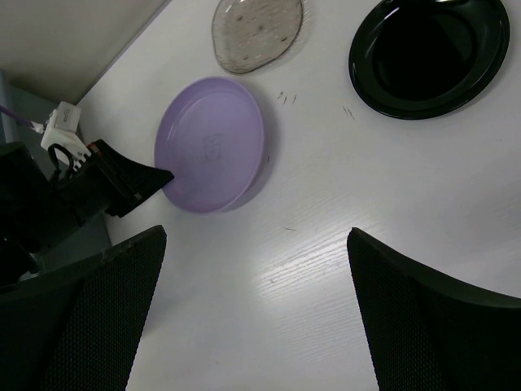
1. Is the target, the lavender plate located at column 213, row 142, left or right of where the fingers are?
left
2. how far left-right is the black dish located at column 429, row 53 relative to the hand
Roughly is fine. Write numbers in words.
seventeen centimetres right
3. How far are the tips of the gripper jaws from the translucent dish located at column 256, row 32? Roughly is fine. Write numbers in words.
forty centimetres
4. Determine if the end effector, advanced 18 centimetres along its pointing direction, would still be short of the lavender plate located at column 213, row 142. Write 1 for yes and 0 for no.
1
